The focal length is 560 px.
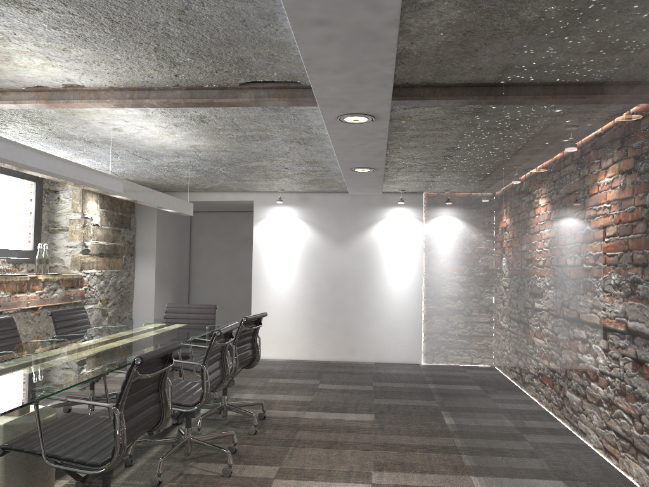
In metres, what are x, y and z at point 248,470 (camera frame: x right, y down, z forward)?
(-0.44, 1.33, 3.29)

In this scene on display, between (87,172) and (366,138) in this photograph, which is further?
(366,138)

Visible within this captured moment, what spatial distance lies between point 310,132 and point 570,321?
265 centimetres

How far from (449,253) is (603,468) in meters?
3.13

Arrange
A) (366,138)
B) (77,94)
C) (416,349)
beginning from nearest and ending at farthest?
(77,94)
(366,138)
(416,349)

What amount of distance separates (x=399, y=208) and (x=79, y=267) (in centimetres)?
381

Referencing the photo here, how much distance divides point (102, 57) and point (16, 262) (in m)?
3.70

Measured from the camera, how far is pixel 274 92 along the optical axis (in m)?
2.99

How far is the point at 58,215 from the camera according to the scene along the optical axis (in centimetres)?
609

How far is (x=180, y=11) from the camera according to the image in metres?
2.12

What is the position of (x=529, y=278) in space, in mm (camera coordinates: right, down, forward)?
(798, 137, 2189)

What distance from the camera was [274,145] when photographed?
14.6ft

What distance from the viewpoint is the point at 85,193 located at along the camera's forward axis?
6.11 m

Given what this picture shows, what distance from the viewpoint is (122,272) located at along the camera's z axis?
704cm

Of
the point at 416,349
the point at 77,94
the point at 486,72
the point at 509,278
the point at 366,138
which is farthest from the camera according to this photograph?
the point at 416,349

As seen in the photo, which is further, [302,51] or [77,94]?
[77,94]

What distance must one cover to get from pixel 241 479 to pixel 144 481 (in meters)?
0.53

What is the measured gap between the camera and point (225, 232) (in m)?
8.71

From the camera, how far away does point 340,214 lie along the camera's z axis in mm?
7190

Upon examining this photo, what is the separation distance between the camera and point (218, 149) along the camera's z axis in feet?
15.3

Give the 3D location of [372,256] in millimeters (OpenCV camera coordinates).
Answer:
(615, 165, 7128)

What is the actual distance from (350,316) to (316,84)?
4.91m

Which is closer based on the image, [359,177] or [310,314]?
[359,177]
